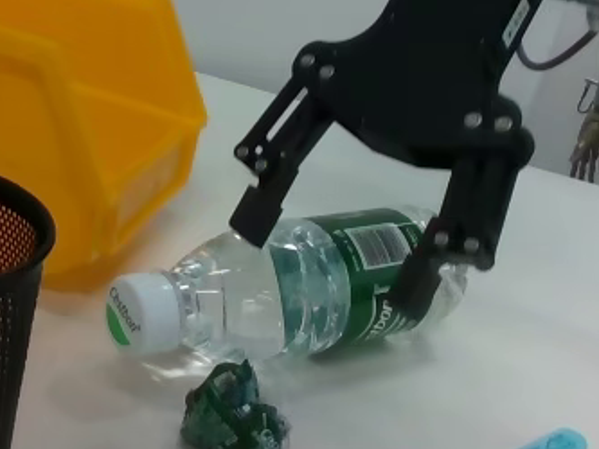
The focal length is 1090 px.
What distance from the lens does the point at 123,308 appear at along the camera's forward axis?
42.8 cm

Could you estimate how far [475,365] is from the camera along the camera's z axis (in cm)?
52.7

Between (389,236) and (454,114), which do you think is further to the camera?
(389,236)

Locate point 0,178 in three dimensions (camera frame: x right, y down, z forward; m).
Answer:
(-0.095, -0.014, 0.344)

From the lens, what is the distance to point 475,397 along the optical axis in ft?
1.643

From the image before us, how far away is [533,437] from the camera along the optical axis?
483 mm

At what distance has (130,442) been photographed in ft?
1.337

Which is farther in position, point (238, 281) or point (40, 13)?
point (40, 13)

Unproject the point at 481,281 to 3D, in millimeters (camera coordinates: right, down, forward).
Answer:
(99, 31, 617)

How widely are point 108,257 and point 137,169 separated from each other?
0.198ft

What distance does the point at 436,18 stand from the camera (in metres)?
0.371

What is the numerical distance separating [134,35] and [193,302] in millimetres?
192

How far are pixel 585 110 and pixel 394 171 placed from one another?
1.881 meters

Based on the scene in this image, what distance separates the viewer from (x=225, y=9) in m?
0.881

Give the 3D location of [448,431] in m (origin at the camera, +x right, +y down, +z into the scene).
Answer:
(0.061, 0.086, 0.471)

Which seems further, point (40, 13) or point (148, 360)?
point (40, 13)

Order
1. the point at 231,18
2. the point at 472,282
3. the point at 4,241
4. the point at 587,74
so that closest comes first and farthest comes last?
the point at 4,241
the point at 472,282
the point at 231,18
the point at 587,74

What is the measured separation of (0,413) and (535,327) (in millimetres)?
331

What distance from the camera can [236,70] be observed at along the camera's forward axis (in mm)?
899

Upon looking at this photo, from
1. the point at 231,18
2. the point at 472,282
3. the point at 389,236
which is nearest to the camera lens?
the point at 389,236

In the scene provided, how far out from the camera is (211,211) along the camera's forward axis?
0.618 metres

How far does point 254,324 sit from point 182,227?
0.151 meters

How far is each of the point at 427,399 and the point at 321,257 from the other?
0.079m
